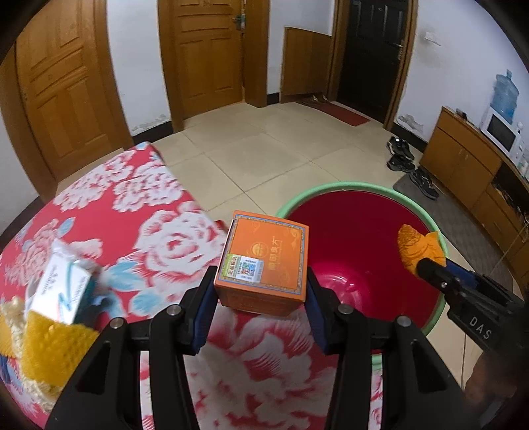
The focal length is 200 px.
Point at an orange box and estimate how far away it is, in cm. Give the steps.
Pixel: (261, 274)
Opposite edges: (221, 257), (306, 272)
Apparent size = sqrt((306 - 221)^2 + (272 - 257)^2) = 86 px
Real size: about 4.1 cm
Distance = focal length * real size / apparent size = 200 * 4.1 / 86 = 9.5 cm
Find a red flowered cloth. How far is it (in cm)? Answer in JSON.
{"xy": [260, 372], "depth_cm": 11.1}
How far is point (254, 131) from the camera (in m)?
1.48
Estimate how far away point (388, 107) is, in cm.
168.8
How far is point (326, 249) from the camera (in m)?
0.38
